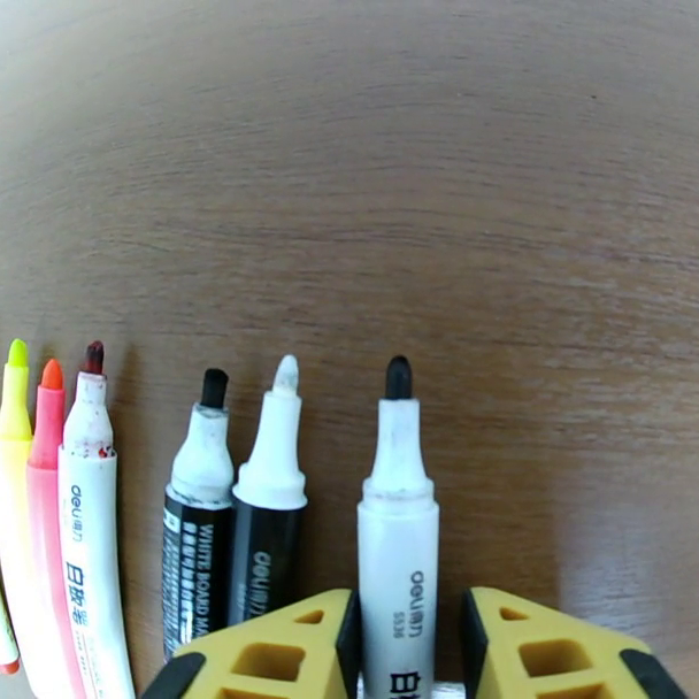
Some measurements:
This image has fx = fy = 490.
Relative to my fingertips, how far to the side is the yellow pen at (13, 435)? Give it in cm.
Around 10.8 cm left.
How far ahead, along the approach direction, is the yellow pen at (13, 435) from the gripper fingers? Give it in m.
Approximately 0.014 m.
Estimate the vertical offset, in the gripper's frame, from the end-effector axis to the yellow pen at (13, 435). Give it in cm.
You'd move 2.7 cm up.
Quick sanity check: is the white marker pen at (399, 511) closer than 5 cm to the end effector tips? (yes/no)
Yes.
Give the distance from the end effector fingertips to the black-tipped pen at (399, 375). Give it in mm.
roughly 47 mm
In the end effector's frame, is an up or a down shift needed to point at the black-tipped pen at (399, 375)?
Shift up.
